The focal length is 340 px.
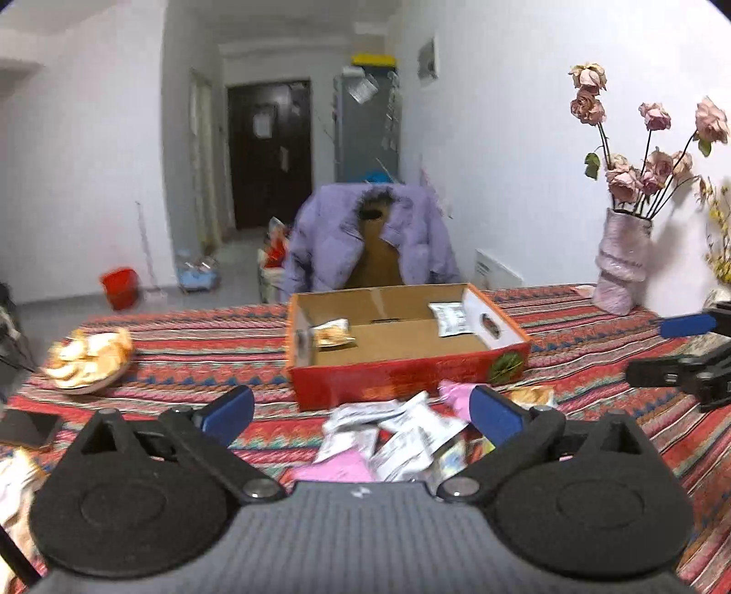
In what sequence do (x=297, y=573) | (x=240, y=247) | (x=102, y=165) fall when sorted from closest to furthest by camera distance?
(x=297, y=573) → (x=102, y=165) → (x=240, y=247)

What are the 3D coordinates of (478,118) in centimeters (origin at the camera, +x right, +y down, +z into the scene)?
(56.5, -91.0, 142.7)

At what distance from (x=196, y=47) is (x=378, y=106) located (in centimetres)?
205.4

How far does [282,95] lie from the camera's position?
3862 mm

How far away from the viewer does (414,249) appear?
1.26 meters

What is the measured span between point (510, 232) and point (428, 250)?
1.268 feet

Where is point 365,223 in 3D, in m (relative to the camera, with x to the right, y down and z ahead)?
(0.008, -0.308, 1.273)

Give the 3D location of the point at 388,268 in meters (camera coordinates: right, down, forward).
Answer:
(0.098, -0.137, 1.313)

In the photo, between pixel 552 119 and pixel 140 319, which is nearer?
pixel 140 319

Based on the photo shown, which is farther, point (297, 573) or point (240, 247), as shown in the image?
point (240, 247)

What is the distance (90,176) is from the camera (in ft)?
6.55

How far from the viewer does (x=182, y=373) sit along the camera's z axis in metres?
0.48

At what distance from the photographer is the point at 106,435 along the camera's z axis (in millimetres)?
72

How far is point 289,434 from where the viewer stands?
0.38 meters

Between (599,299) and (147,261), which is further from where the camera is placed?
(147,261)

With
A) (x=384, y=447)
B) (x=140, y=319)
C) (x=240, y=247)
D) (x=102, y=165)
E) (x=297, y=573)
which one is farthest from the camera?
(x=240, y=247)

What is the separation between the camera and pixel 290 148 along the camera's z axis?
166.55 inches

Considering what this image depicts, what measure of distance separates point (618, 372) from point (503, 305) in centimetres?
29.8

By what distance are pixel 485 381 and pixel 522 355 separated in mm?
64

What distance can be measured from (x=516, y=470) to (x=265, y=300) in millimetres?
1666

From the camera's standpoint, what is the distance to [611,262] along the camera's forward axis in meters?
0.62

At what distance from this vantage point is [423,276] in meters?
1.27

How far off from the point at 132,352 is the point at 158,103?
7.931 ft
